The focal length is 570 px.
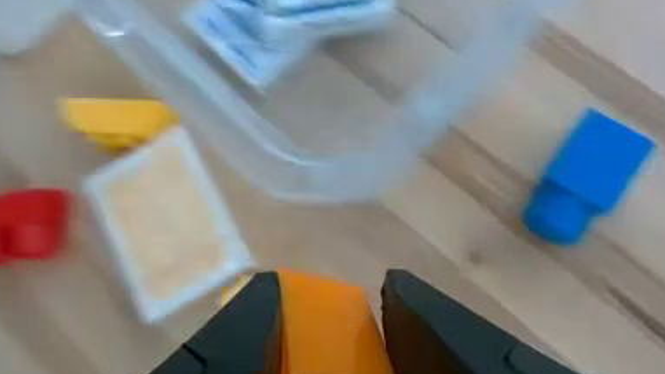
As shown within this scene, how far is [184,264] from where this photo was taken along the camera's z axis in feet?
0.979

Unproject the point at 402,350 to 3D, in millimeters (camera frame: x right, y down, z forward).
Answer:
(11, 26, 92)

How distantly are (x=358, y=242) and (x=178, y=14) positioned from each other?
0.179 m

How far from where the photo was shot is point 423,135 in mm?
311

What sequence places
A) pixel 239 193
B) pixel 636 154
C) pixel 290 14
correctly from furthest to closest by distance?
pixel 239 193 → pixel 290 14 → pixel 636 154

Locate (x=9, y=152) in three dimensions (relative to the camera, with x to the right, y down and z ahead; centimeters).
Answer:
(-20.6, -2.2, 34.9)

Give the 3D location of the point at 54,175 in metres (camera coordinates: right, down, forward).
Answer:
(-0.172, -0.007, 0.340)

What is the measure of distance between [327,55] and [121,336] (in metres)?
0.198

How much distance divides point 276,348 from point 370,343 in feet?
0.075

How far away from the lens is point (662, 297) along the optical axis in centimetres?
27.9

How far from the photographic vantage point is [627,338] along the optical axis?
0.910 feet

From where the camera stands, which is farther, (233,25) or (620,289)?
(233,25)

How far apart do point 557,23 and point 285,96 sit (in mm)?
151

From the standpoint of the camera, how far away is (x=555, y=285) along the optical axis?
0.940 feet

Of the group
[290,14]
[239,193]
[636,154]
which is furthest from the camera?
[239,193]

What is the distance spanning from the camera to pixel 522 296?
288mm

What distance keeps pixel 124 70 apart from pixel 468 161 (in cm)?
21.2

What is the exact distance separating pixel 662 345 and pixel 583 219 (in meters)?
0.071

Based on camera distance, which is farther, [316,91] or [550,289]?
[316,91]

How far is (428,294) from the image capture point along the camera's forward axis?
0.095 metres

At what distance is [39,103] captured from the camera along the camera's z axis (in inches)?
13.86

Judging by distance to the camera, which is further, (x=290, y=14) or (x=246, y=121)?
(x=246, y=121)

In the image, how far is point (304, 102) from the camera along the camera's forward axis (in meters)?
0.325
